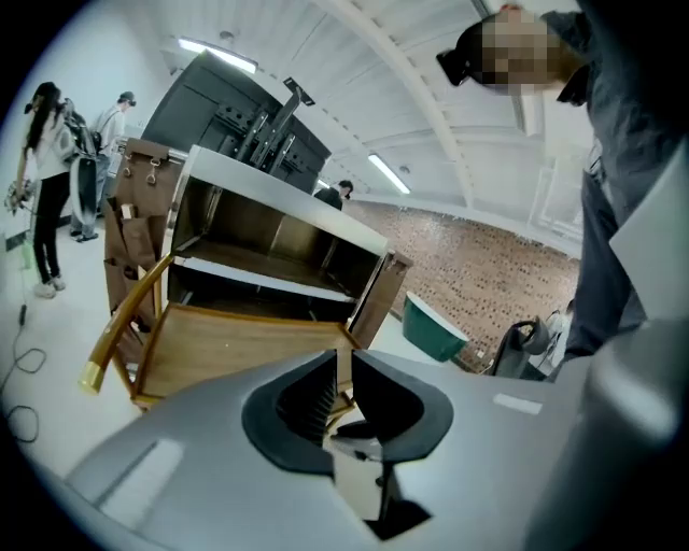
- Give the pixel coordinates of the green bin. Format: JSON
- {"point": [436, 327]}
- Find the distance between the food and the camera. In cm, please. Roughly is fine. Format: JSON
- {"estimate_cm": null}
